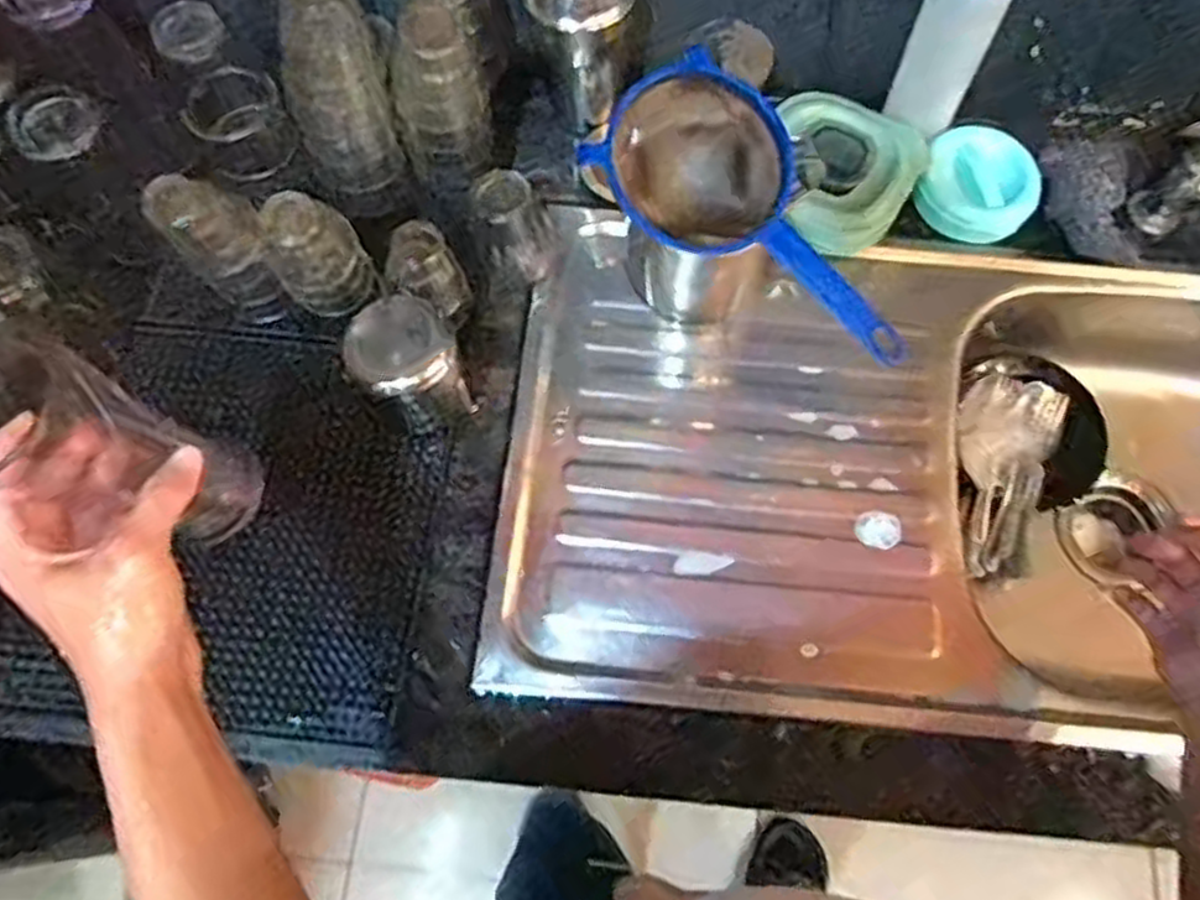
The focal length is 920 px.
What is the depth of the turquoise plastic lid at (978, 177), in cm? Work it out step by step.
Edge pixels: (913, 191), (1043, 191)
Actual span ~ 11.1 cm
Span in the image = 1043 - 913 = 130 px
Depth = focal length * actual span / span in the image = 920 * 11.1 / 130 = 78.6 cm
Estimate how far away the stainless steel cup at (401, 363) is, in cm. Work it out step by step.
Edge pixels: (360, 310), (469, 419)
Actual span ~ 11.2 cm
Span in the image = sqrt((469 - 360)**2 + (419 - 310)**2) = 154 px
Depth = focal length * actual span / span in the image = 920 * 11.2 / 154 = 66.9 cm
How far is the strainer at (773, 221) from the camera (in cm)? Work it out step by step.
Edge pixels: (638, 80), (893, 366)
Actual span ~ 28.1 cm
Span in the image = sqrt((893 - 638)**2 + (366 - 80)**2) = 383 px
Depth = focal length * actual span / span in the image = 920 * 28.1 / 383 = 67.5 cm
